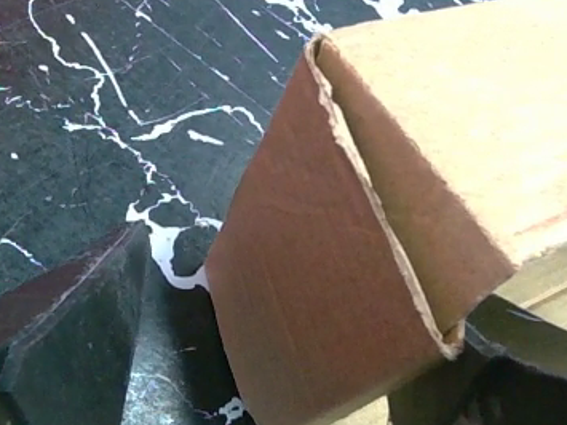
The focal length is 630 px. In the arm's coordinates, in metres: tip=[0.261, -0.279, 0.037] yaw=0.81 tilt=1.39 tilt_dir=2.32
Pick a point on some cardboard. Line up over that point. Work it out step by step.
Cardboard: at (446, 146)
Spot straight below the gripper: (254, 241)
Gap right in the image ≈ 0.008 m
Gap up in the image ≈ -0.012 m, ignoring height (the point only appears above the landing spot because of the viewpoint)
Image right, in the arm's axes = (cos(yaw), sin(yaw)) = (cos(0.81), sin(0.81)) = (0.689, 0.724)
Image up, in the arm's axes = (-sin(yaw), cos(yaw)) = (-0.724, 0.689)
Move = gap right × image right + gap up × image up = 0.008 × (0.689, 0.724) + (-0.012) × (-0.724, 0.689) = (0.014, -0.002) m
Goal = tip + move = (0.261, -0.279) + (0.014, -0.002) = (0.275, -0.281) m
Length of the move = √(0.014² + (-0.002)²) = 0.014 m
Lined up to begin with (within 0.02 m)? 0.014 < 0.02, so yes
